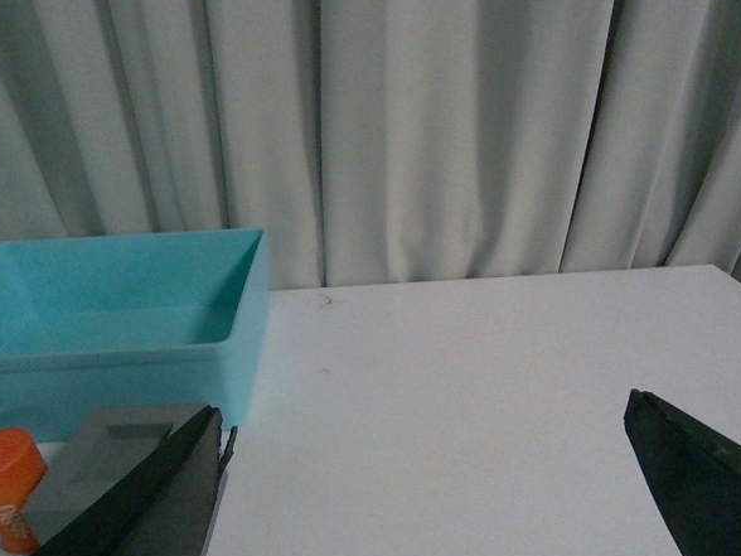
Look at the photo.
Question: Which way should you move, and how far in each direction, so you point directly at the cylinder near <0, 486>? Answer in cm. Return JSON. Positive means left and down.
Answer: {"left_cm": 25, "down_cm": 20}

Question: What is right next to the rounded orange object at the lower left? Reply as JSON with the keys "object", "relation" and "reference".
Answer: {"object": "grey block with a recess", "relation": "next to", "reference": "rounded orange object"}

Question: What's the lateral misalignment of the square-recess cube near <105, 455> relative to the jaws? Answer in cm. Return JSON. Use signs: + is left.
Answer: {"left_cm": 19}

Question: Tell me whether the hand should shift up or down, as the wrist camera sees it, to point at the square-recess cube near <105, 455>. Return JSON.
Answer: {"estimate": "down"}

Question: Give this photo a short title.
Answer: Teal bin on a white table

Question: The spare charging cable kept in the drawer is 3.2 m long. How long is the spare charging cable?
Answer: 3.2 m

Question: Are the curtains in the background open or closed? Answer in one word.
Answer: Closed

